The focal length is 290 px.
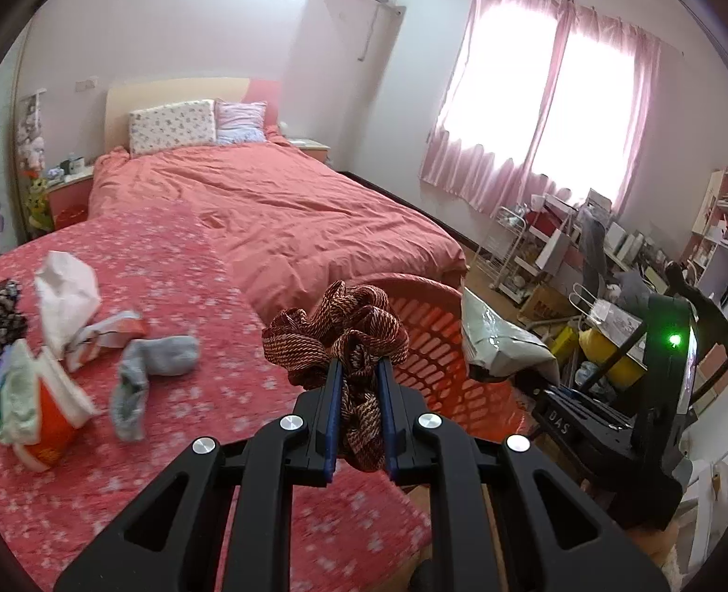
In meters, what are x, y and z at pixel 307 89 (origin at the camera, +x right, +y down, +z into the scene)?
(-0.534, -1.978, 2.219)

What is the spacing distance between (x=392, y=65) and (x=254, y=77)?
1.487m

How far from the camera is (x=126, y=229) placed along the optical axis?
0.313 meters

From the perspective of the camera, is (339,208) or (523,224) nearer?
(339,208)

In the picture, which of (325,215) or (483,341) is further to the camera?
(325,215)

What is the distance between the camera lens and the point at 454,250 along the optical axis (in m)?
1.236

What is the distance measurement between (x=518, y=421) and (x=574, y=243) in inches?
68.34

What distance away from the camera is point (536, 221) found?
5.370 ft

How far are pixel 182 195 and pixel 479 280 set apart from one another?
1974 millimetres

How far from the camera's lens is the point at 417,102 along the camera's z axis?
7.716 feet

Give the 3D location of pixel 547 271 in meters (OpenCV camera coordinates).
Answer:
(1.158, -0.156, 1.551)

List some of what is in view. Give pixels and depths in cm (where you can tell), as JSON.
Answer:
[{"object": "orange-and-white wrapper", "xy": [36, 412]}, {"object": "grey sock", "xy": [147, 370], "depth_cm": 16.0}, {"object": "dark patterned cloth", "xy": [3, 309]}, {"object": "white crumpled bag", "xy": [66, 295]}, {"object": "orange basket", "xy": [433, 332], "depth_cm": 43.8}, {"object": "plain red cover", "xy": [279, 215], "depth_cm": 100.9}]

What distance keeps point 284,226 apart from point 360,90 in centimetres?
261.0

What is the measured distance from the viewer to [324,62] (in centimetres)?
210.4

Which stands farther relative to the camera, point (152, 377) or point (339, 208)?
point (339, 208)

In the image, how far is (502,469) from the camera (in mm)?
59

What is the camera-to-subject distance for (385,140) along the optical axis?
2.745 m

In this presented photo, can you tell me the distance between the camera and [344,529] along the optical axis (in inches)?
5.38
